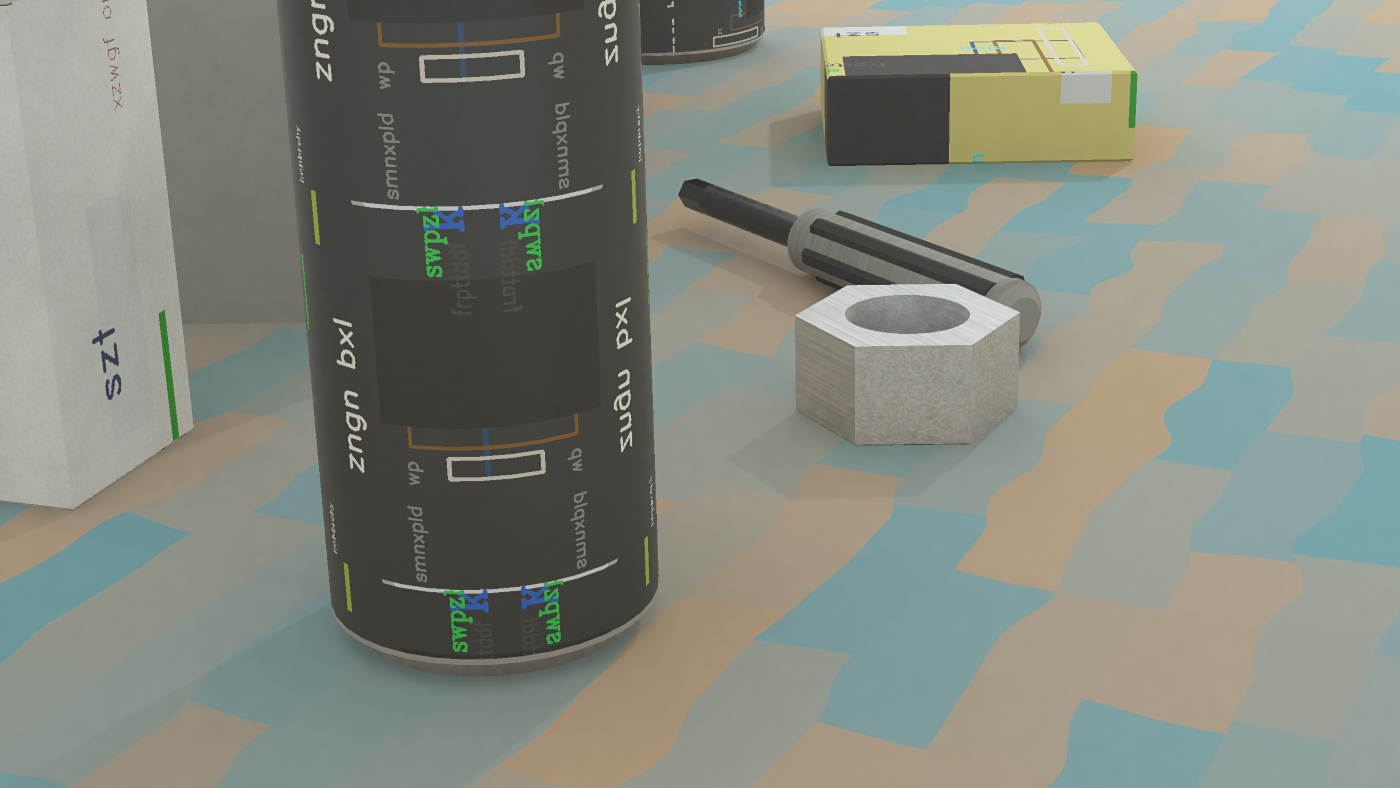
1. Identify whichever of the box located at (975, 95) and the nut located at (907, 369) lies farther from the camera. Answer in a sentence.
The box sits farther back.
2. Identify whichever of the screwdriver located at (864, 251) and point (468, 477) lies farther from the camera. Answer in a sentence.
The screwdriver located at (864, 251) sits farther back.
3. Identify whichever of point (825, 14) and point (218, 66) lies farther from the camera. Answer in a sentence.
Point (825, 14) sits farther back.
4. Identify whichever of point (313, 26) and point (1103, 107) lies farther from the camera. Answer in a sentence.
Point (1103, 107) sits farther back.
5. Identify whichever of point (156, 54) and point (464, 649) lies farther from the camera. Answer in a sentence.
Point (156, 54) sits farther back.
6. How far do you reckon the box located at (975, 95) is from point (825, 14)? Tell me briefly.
Around 23.6 centimetres, point to point.
